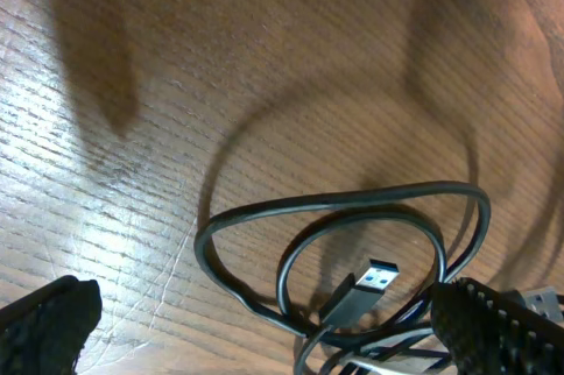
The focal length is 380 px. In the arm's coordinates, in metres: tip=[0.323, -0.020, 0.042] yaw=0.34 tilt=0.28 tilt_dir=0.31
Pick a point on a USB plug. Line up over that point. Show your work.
USB plug: pixel (360, 291)
Spot straight below the gripper: (227, 193)
Offset right in the image ≈ 0.058 m
Offset up in the image ≈ -0.057 m
Image right, in the arm's axes = (cos(yaw), sin(yaw)) = (cos(0.34), sin(0.34)) = (0.943, 0.333)
Image up, in the arm's axes = (-sin(yaw), cos(yaw)) = (-0.333, 0.943)
Move = offset right * image right + offset up * image up = 0.058 * (0.943, 0.333) + (-0.057) * (-0.333, 0.943) = (0.074, -0.034) m
Target = tip + move = (0.323, -0.020) + (0.074, -0.034) = (0.397, -0.054) m
Length of the move = sqrt(0.074^2 + (-0.034)^2) = 0.081 m
Lined up before the move (within 0.02 m)? 0.081 >= 0.02, so no
